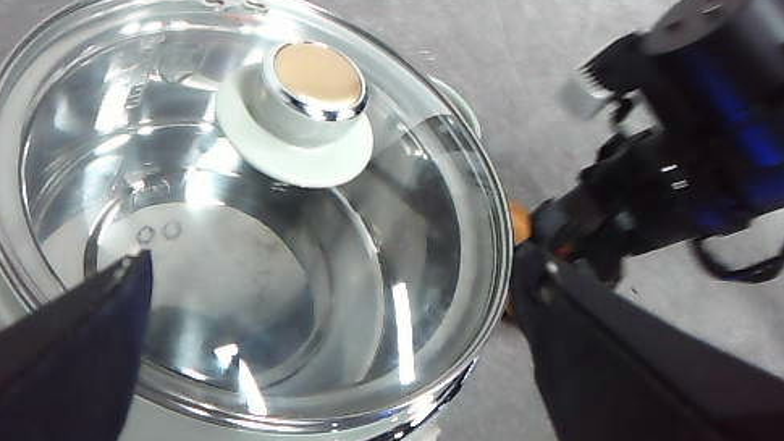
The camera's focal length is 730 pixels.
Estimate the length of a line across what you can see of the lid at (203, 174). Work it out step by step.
Actual span ≈ 23.1 cm
Endpoints: (26, 37), (461, 373)
Span in the image = √((461 − 26)² + (373 − 37)²) = 550 px
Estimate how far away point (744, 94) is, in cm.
33.2
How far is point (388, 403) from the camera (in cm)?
27.4
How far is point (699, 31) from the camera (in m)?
0.336
